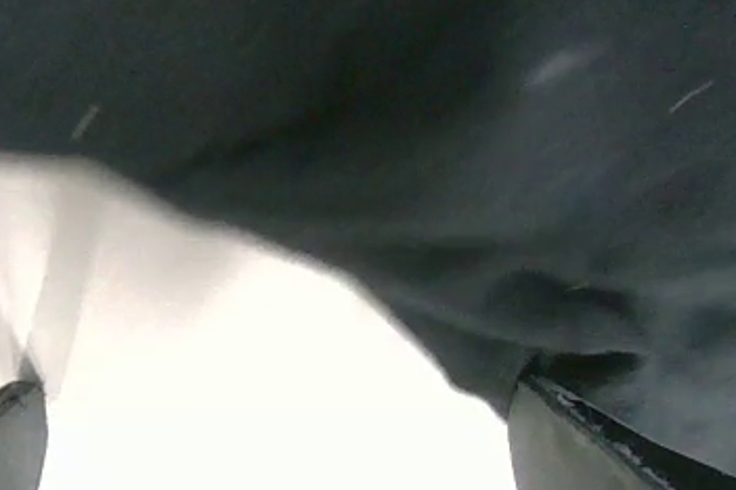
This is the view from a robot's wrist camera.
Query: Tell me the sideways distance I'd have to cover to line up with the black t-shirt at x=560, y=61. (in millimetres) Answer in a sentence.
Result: To line the gripper up with the black t-shirt, it needs to move 34 millimeters to the right.
